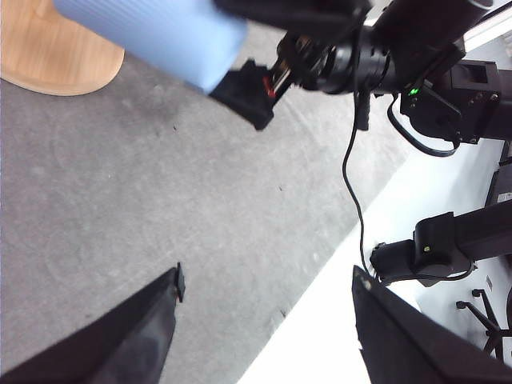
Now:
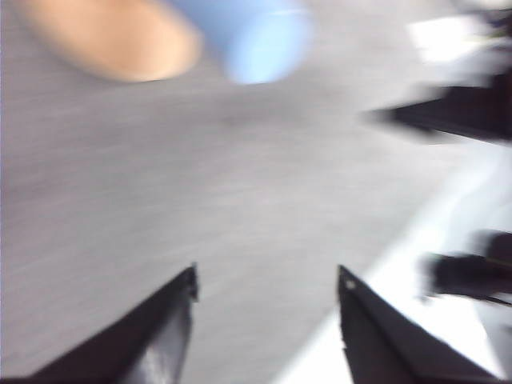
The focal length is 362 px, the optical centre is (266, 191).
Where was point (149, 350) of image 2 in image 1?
on the gripper
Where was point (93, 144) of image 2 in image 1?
out of view
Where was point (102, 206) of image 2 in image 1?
[14, 237]
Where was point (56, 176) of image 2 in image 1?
out of view
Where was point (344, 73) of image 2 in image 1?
hidden
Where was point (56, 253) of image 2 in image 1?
out of view
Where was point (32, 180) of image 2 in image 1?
out of view
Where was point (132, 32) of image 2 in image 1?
[35, 47]
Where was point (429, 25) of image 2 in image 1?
hidden
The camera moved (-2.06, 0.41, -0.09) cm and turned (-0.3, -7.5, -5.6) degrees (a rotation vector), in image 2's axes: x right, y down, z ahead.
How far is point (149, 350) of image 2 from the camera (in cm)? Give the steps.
Match in image 1: it moves with the camera, so can't triangulate
Depth ≈ 8.2 cm
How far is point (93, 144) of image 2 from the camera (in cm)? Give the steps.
Match in image 1: out of view, so can't triangulate
Depth ≈ 30.4 cm
